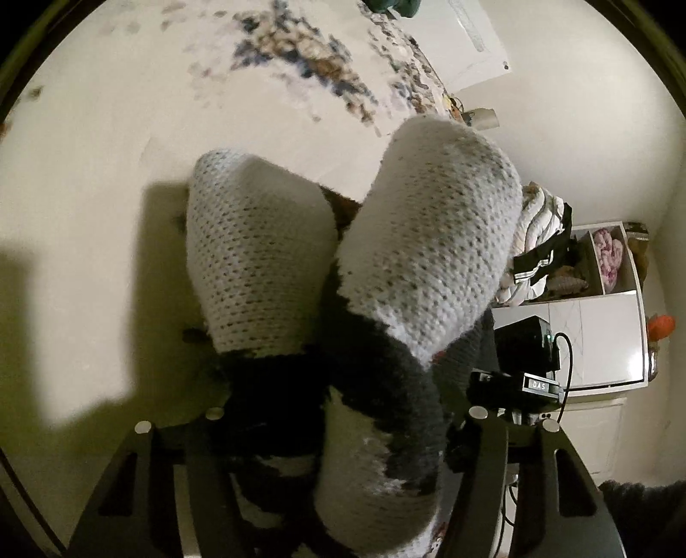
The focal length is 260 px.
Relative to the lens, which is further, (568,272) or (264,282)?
(568,272)

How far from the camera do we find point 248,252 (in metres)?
0.077

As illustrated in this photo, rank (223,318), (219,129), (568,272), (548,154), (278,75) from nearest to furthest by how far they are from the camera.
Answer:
(223,318) < (219,129) < (278,75) < (548,154) < (568,272)

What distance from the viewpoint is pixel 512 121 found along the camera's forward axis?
1.265 metres

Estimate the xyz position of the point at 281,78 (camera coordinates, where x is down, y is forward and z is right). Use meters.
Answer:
(-0.189, 0.171, -0.056)

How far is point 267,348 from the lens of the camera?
0.075 metres

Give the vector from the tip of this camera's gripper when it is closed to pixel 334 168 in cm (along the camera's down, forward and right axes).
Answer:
(-14.4, 8.5, -0.8)

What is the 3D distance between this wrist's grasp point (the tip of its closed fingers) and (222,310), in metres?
0.073

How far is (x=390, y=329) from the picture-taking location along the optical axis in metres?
0.064

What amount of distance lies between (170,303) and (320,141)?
0.589 feet

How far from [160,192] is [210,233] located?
0.067 m

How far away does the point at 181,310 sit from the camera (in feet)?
0.372

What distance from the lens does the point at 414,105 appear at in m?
0.468

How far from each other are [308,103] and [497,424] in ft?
0.872

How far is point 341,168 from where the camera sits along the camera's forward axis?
223mm

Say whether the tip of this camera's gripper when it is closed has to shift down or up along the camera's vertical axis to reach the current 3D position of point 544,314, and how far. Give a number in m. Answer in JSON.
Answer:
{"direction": "down", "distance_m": 0.202}

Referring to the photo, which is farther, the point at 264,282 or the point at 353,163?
the point at 353,163

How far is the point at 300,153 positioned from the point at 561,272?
2.948m

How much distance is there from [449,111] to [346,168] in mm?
1013

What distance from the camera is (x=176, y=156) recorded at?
10.9 centimetres

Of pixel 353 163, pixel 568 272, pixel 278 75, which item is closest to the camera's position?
pixel 278 75

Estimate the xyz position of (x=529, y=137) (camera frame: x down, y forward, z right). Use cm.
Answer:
(-114.2, 133.2, 139.0)

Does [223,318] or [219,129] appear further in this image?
[219,129]

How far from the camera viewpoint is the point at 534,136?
130.0cm

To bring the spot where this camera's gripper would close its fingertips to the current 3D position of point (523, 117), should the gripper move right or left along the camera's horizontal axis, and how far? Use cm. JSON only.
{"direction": "right", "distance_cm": 125.7}

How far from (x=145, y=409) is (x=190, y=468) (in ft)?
0.233

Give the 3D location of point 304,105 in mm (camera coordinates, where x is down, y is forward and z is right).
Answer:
(-168, 191, -35)
